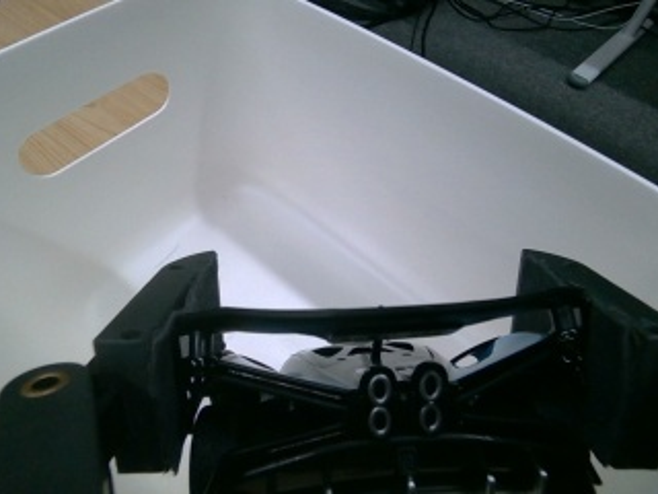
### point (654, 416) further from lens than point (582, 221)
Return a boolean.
False

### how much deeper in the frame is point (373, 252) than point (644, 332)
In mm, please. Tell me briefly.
Point (373, 252) sits 226 millimeters further back.

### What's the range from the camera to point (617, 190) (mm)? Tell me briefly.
The camera is 157 millimeters from point (617, 190).

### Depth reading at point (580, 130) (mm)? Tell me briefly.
It's 1290 millimeters away.

